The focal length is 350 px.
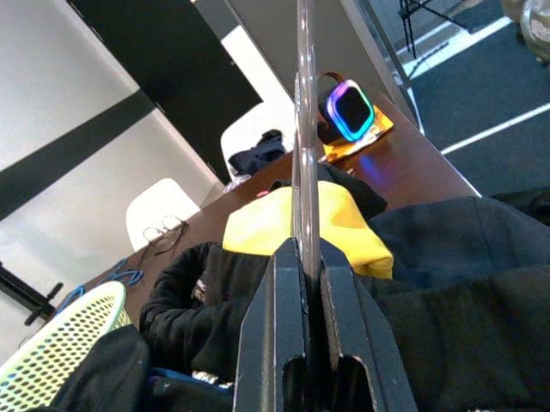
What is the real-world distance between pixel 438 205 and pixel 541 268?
6.48 inches

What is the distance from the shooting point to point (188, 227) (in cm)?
83.1

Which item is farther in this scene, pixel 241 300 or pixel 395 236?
pixel 395 236

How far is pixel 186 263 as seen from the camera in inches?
12.21

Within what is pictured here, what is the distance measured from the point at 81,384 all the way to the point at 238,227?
0.14 m

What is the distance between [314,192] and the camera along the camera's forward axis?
9.5 cm

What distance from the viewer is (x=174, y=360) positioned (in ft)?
0.76

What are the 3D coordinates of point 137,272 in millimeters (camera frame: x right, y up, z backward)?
(-331, -168, -829)

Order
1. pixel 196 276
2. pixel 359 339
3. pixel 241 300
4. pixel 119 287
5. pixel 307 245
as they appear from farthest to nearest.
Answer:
pixel 119 287
pixel 196 276
pixel 241 300
pixel 307 245
pixel 359 339

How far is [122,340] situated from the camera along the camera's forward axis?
247 mm

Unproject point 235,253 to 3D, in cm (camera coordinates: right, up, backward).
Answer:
(-2.8, -3.5, -24.0)

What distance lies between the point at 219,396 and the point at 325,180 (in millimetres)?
234

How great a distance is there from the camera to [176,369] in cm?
23.2

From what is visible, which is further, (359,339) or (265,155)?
(265,155)

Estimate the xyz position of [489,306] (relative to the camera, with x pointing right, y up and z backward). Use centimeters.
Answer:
(9.4, -4.6, -15.2)

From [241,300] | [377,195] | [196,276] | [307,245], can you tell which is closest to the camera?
[307,245]

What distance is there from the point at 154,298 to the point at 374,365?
0.26 m

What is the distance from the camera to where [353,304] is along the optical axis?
0.248 feet

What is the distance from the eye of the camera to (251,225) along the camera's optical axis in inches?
9.35

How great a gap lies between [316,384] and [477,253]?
23.7 cm

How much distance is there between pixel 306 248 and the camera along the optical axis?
90mm

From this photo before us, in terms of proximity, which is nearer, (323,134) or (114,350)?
(114,350)
